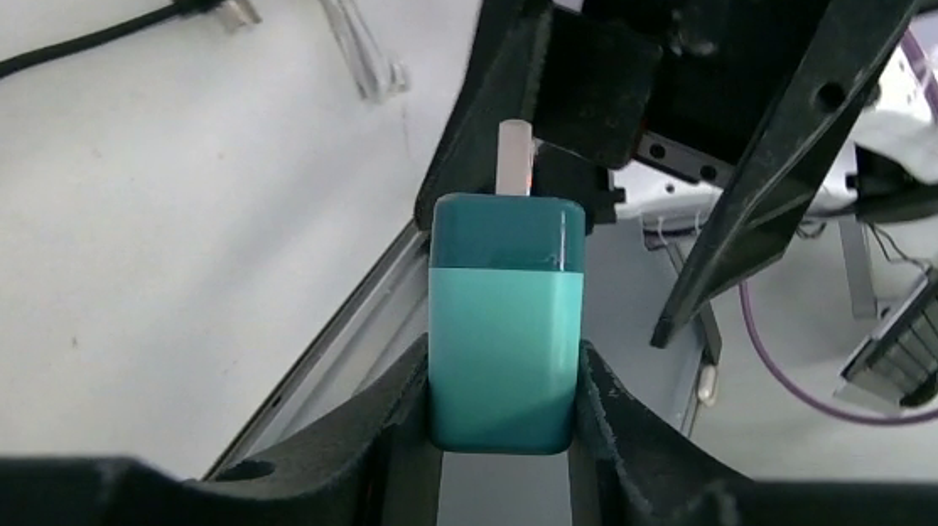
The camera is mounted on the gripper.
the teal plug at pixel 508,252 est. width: 2.7 centimetres
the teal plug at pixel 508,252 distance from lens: 11.4 centimetres
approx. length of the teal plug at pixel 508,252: 6.7 centimetres
